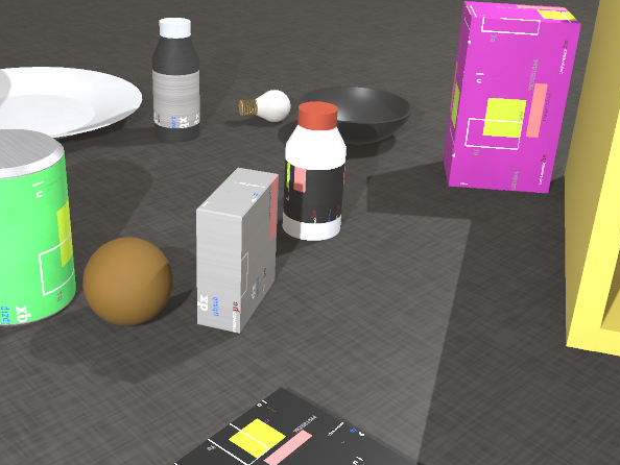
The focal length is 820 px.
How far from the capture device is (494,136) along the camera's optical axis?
2.395ft

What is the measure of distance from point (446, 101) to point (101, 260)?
0.580 m

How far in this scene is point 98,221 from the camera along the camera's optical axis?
65.9cm

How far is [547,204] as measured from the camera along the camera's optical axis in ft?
2.400

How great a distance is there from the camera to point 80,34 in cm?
116.5

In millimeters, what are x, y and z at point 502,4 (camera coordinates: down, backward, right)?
(-205, -732, 173)

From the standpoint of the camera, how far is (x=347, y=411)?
470 millimetres

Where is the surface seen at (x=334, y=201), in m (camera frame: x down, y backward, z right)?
(-0.024, -0.641, 0.019)

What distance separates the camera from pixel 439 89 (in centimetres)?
101.9

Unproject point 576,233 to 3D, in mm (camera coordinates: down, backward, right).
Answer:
(0, -590, 191)

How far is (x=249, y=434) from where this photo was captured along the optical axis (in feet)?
1.429

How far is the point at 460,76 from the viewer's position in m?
0.724

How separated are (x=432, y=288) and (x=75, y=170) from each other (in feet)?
1.154

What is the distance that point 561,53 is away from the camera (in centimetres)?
69.2

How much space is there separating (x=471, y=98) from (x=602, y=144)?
8.31 inches
